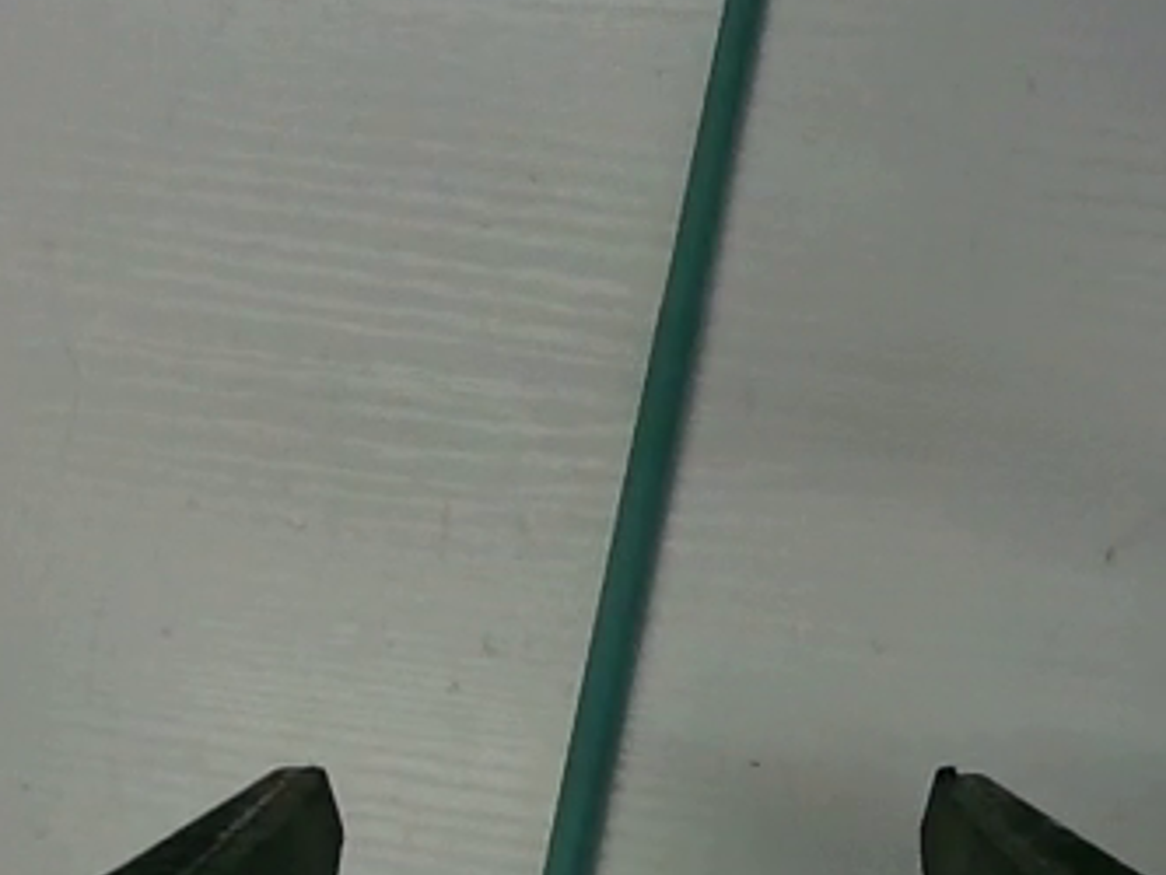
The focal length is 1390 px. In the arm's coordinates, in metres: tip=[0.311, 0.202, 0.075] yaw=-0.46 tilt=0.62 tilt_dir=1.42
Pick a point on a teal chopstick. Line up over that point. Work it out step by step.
Teal chopstick: at (670, 372)
Going straight down, the gripper lands at: (726, 627)
Error right in the image: about -0.008 m
Error up in the image: about 0.039 m
Image right, in the arm's axes = (cos(yaw), sin(yaw)) = (cos(-0.46), sin(-0.46)) = (0.896, -0.444)
Image up, in the arm's axes = (-sin(yaw), cos(yaw)) = (0.444, 0.896)
Move = error right * image right + error up * image up = -0.008 * (0.896, -0.444) + 0.039 * (0.444, 0.896) = (0.010, 0.038) m
Goal = tip + move = (0.311, 0.202) + (0.010, 0.038) = (0.321, 0.240) m
Length of the move = sqrt(0.010^2 + 0.038^2) = 0.039 m
Lined up before moving (within 0.02 m)? 0.039 >= 0.02, so no
